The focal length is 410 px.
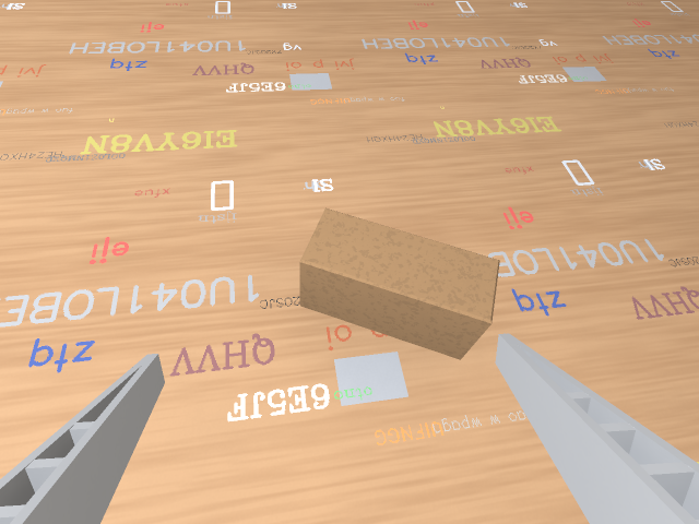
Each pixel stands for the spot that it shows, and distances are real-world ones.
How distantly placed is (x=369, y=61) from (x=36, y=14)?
0.794 feet

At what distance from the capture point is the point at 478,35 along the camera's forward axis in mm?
323

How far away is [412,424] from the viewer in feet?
0.497

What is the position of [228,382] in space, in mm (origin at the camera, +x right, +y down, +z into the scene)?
(-46, 46, 153)

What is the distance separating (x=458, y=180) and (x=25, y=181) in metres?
0.224

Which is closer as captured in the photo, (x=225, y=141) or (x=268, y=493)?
(x=268, y=493)

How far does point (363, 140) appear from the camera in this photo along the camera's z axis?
0.240 metres

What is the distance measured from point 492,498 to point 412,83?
243 millimetres

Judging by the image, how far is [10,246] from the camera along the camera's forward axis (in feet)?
0.582

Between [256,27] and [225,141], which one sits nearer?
[225,141]

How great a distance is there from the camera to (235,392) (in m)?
0.151

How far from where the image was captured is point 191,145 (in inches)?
8.83

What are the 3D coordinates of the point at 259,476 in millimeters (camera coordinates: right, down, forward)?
(-30, 72, 137)

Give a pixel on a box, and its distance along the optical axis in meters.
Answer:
(398, 284), 0.144 meters

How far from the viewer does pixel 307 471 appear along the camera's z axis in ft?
0.457

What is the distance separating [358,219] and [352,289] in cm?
2.8

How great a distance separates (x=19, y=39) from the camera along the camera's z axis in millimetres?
267
